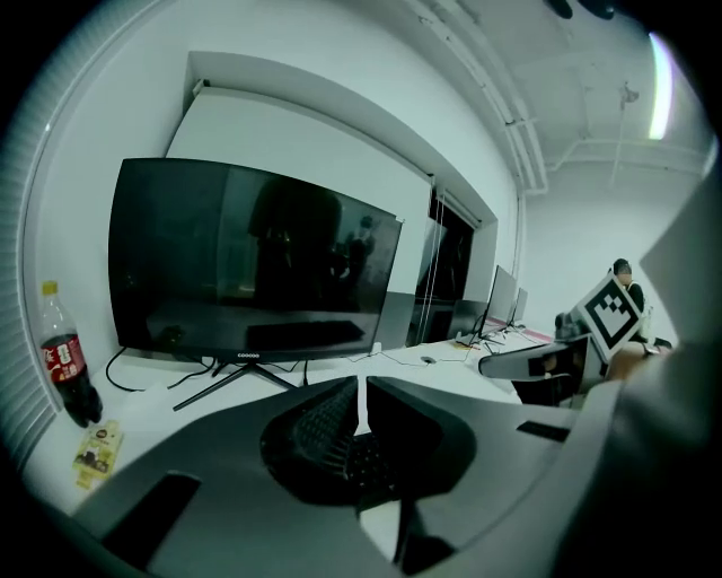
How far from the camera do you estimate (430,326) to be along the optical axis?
54.36 inches

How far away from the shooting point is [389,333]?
2.112 feet

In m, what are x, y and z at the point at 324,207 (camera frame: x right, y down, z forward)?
(-0.070, -0.163, 0.311)

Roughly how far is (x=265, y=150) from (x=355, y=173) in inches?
15.59

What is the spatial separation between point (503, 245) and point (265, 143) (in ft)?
6.843

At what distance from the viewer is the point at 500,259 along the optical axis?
139.7 cm

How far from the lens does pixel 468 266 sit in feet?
4.891

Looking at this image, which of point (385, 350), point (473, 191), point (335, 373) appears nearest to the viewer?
point (335, 373)

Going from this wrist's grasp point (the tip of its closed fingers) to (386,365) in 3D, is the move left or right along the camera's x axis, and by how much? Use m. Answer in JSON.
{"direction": "right", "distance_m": 0.086}

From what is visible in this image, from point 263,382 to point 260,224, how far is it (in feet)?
1.220

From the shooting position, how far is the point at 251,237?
0.867 ft

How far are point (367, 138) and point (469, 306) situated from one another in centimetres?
111.0

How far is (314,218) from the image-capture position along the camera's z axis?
1.008ft

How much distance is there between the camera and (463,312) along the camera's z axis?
0.920 metres

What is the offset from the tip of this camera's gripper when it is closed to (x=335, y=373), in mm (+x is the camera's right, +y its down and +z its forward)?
(-81, 198, 372)

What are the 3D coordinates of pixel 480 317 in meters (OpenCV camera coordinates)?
(0.854, 0.198, 1.061)

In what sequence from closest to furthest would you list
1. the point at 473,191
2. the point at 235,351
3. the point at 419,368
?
the point at 235,351
the point at 419,368
the point at 473,191

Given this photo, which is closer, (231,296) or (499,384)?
(231,296)

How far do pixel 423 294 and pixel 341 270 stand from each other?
40.37 inches

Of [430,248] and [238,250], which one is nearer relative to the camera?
[238,250]

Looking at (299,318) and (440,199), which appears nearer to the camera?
(299,318)

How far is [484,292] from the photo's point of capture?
1.345 metres

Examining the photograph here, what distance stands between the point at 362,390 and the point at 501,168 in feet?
7.941

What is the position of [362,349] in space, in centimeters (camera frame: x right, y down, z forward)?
(0.7, 16.0, 44.4)

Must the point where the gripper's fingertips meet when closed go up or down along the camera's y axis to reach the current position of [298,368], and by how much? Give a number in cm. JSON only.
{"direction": "down", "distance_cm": 18.0}

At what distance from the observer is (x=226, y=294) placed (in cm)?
26.5

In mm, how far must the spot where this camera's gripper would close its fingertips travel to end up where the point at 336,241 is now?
282
